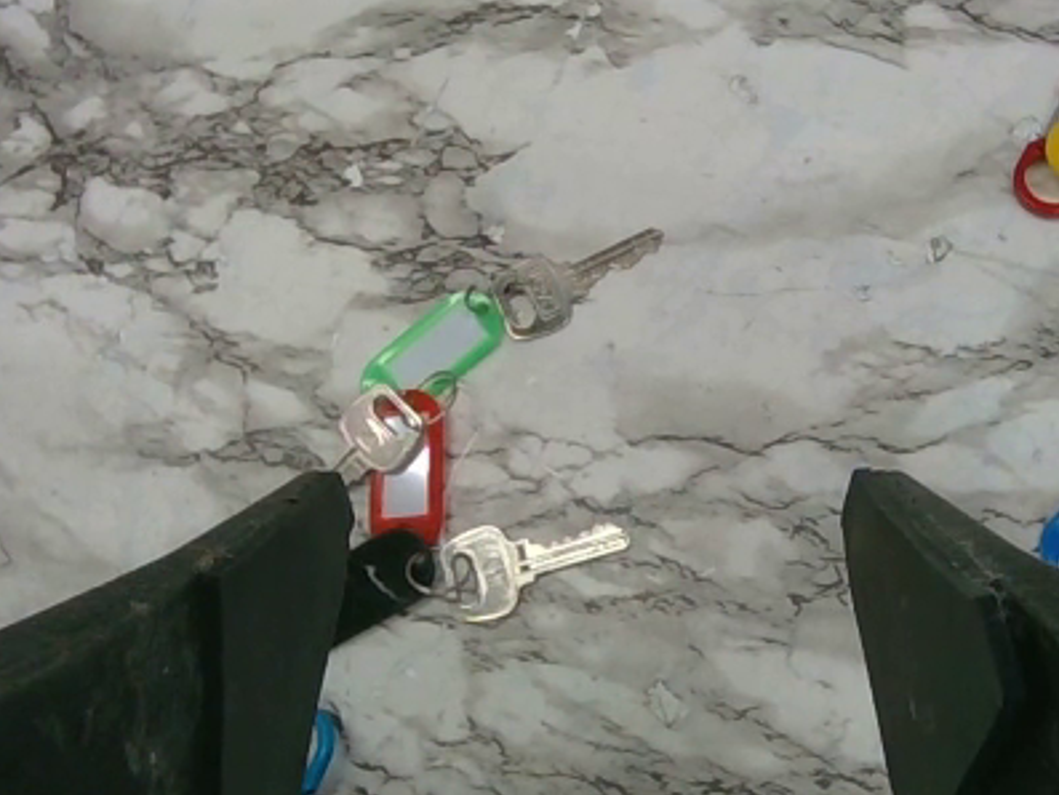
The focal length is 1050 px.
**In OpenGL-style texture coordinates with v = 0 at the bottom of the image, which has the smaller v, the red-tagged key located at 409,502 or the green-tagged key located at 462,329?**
the red-tagged key

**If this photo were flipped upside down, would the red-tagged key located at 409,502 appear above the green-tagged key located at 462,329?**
yes

